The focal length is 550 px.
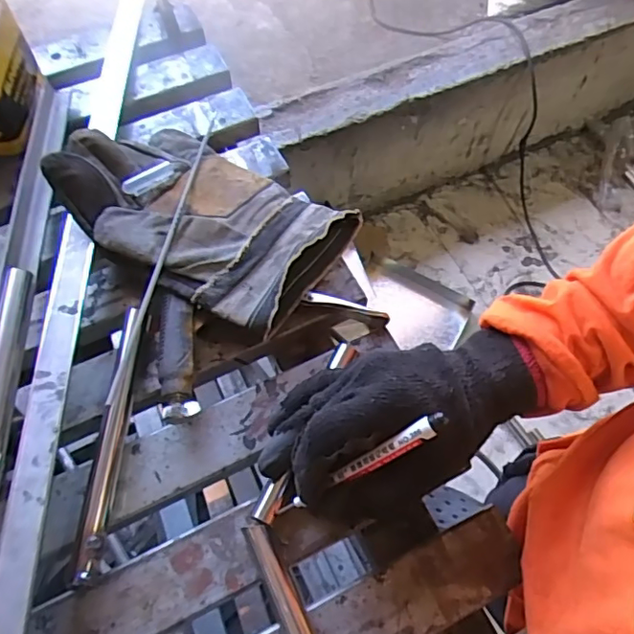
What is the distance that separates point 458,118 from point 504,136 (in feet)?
0.794

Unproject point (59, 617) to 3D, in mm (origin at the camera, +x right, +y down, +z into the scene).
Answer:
(-162, 189, 343)

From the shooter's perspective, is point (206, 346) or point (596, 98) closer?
point (206, 346)

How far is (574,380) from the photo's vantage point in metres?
0.328

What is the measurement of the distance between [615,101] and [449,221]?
70.9cm

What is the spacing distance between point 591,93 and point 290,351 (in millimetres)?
1581

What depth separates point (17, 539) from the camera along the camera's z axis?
0.322 m

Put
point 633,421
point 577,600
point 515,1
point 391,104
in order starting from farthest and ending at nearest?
1. point 515,1
2. point 391,104
3. point 633,421
4. point 577,600

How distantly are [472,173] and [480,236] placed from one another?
21.1cm

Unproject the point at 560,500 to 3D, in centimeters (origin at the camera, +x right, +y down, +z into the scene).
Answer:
(15.7, 11.8, 35.2)

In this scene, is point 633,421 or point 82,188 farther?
point 82,188

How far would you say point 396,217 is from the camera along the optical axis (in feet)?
5.100

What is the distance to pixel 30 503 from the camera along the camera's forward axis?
0.332m

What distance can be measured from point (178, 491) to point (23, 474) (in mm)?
98

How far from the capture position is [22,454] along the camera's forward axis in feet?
1.150

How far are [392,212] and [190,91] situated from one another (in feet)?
3.502

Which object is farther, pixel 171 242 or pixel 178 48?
pixel 178 48

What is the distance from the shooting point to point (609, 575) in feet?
0.948

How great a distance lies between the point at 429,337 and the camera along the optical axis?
140.1 centimetres

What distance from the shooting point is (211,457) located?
38.9 centimetres

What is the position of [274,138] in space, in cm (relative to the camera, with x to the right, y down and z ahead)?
(-9.3, -39.1, 119.4)

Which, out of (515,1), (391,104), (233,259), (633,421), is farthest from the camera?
(515,1)

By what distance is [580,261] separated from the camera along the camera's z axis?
1509mm
